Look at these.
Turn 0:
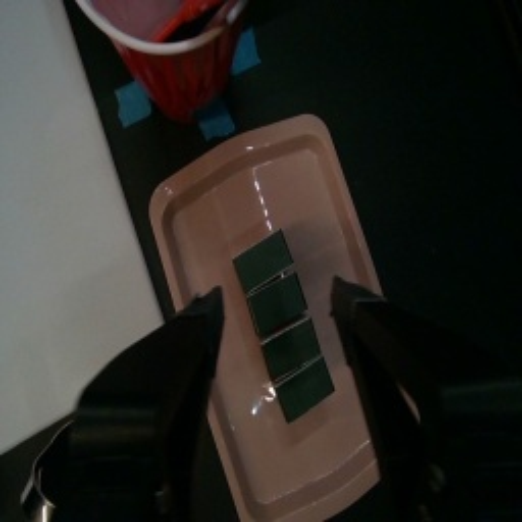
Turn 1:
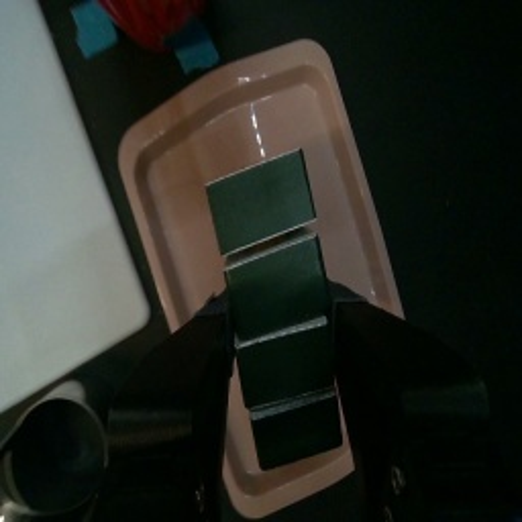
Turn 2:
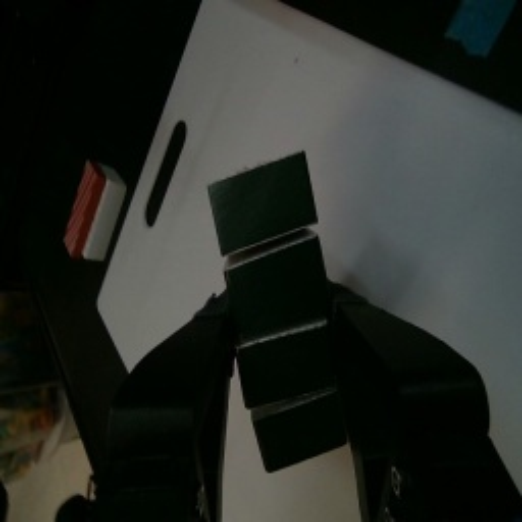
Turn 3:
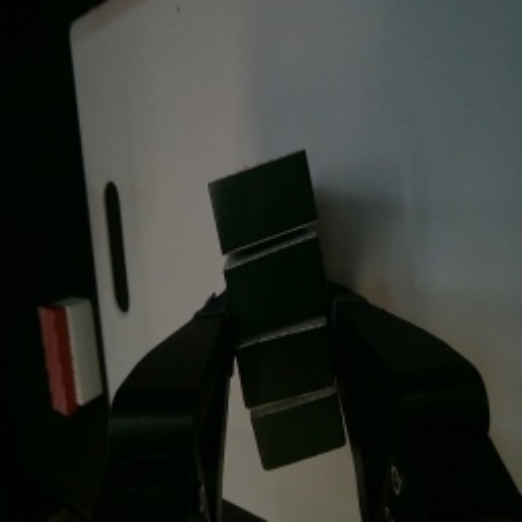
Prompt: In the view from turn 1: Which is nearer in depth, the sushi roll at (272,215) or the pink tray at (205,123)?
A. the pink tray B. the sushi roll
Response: B.

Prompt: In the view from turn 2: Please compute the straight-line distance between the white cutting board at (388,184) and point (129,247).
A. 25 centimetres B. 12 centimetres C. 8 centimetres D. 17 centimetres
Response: A.

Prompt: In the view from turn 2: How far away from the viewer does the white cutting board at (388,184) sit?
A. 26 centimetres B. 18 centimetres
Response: B.

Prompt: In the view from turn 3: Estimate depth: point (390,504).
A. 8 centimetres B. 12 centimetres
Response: A.

